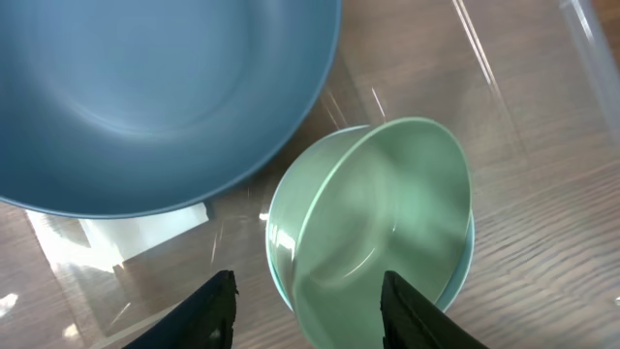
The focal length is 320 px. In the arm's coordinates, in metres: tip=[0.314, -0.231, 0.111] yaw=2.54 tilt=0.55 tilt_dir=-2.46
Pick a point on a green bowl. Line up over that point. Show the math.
Green bowl: at (369, 213)
Spot straight below the gripper: (278, 236)
Gap right in the image: about 0.055 m
Gap up in the image: about 0.017 m
Image right, in the arm's axes = (cos(yaw), sin(yaw)) = (cos(2.54), sin(2.54)) = (-0.824, 0.566)
Image up, in the arm's axes = (-sin(yaw), cos(yaw)) = (-0.566, -0.824)
Move = gap right * image right + gap up * image up = 0.055 * (-0.824, 0.566) + 0.017 * (-0.566, -0.824) = (-0.055, 0.017) m
New position = tip + move = (0.314, -0.231) + (-0.055, 0.017) = (0.259, -0.214) m
Distance to move = sqrt((-0.055)^2 + 0.017^2) = 0.058 m
Lined up already (within 0.02 m)? 0.058 >= 0.02, so no
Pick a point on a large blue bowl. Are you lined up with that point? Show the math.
Large blue bowl: at (160, 90)
Spot straight below the gripper: (278, 236)
Gap right in the image: about -0.073 m
Gap up in the image: about 0.090 m
Image right, in the arm's axes = (cos(yaw), sin(yaw)) = (cos(2.54), sin(2.54)) = (-0.824, 0.566)
Image up, in the arm's axes = (-sin(yaw), cos(yaw)) = (-0.566, -0.824)
Move = gap right * image right + gap up * image up = -0.073 * (-0.824, 0.566) + 0.090 * (-0.566, -0.824) = (0.009, -0.115) m
New position = tip + move = (0.314, -0.231) + (0.009, -0.115) = (0.323, -0.346) m
Distance to move = sqrt(0.009^2 + (-0.115)^2) = 0.115 m
Lined up (within 0.02 m)? 0.115 >= 0.02, so no
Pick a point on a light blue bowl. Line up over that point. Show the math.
Light blue bowl: at (457, 280)
Spot straight below the gripper: (278, 236)
Gap right in the image: about 0.095 m
Gap up in the image: about -0.018 m
Image right, in the arm's axes = (cos(yaw), sin(yaw)) = (cos(2.54), sin(2.54)) = (-0.824, 0.566)
Image up, in the arm's axes = (-sin(yaw), cos(yaw)) = (-0.566, -0.824)
Move = gap right * image right + gap up * image up = 0.095 * (-0.824, 0.566) + (-0.018) * (-0.566, -0.824) = (-0.068, 0.069) m
New position = tip + move = (0.314, -0.231) + (-0.068, 0.069) = (0.246, -0.162) m
Distance to move = sqrt((-0.068)^2 + 0.069^2) = 0.097 m
Lined up already (within 0.02 m)? 0.097 >= 0.02, so no
